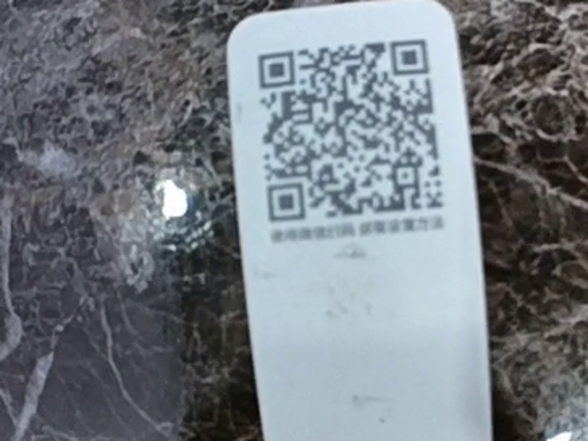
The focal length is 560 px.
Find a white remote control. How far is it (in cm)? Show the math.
Position in the image: (351, 138)
Edge pixels: (247, 306), (483, 286)
Size in the image = √((483 - 247)² + (306 - 286)²) = 237 px
True size ≈ 3.5 cm
Depth = focal length · true size / size in the image = 560 · 3.5 / 237 = 8.3 cm
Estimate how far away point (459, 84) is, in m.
0.079
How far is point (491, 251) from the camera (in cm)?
9.9
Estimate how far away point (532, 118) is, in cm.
9.9
